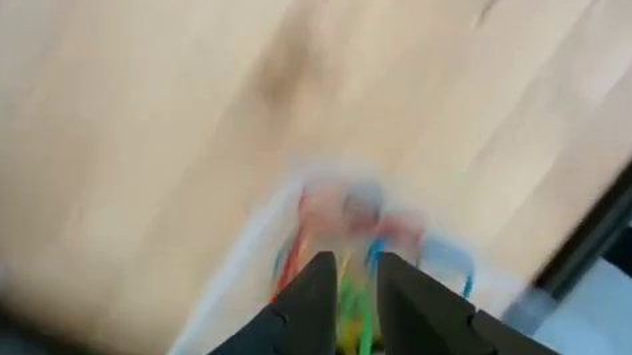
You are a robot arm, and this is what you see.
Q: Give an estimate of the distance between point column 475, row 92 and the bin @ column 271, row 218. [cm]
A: about 14.1 cm
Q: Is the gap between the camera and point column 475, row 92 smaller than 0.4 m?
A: yes
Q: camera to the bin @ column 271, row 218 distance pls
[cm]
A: about 25.7 cm
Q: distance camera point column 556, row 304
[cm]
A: about 30.3 cm
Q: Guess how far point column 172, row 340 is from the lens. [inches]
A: about 10.5 in
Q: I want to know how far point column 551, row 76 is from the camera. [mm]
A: about 263 mm
